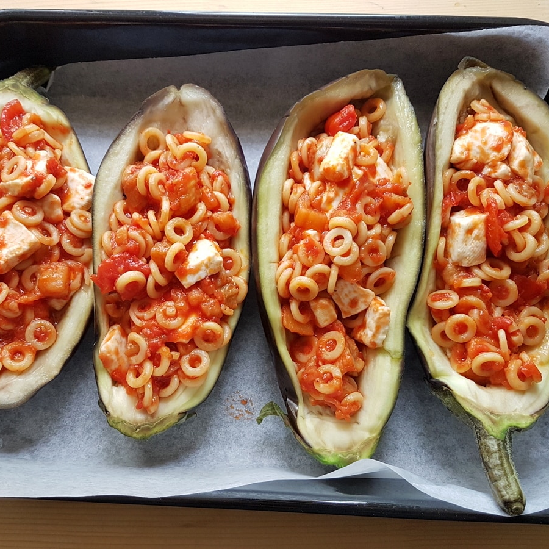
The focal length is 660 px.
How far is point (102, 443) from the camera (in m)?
0.37
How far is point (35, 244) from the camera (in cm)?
34.8
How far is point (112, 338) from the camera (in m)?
0.34
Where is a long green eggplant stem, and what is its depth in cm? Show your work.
Pixel: (500, 470)
Edge pixels: (479, 421), (516, 513)
Apparent size = √((516 - 479)² + (513 - 421)²) = 99 px
True size ≈ 4.9 cm
Depth = focal length · true size / apparent size = 660 · 4.9 / 99 = 32.7 cm
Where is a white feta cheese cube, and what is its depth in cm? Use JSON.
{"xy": [7, 244], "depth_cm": 34.3}
